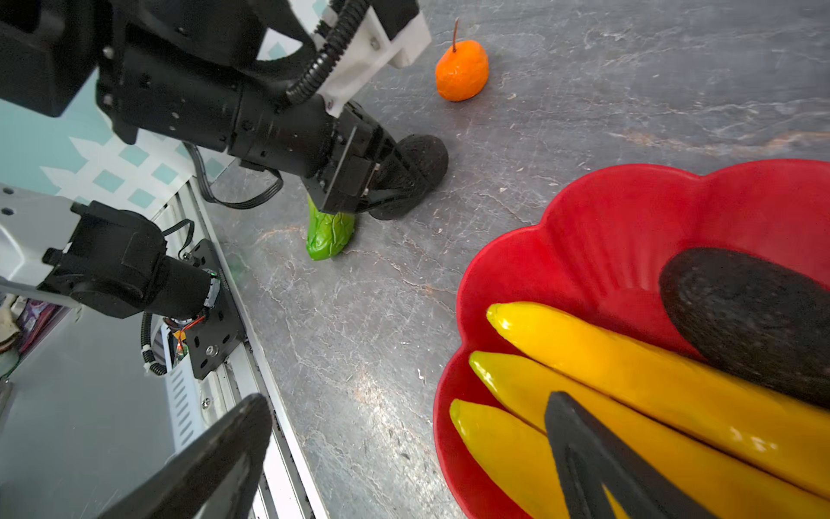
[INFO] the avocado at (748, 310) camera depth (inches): 5
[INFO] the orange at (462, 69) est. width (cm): 6
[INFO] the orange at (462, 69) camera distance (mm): 313
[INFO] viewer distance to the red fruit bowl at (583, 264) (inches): 8
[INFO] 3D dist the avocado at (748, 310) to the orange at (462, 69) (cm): 29
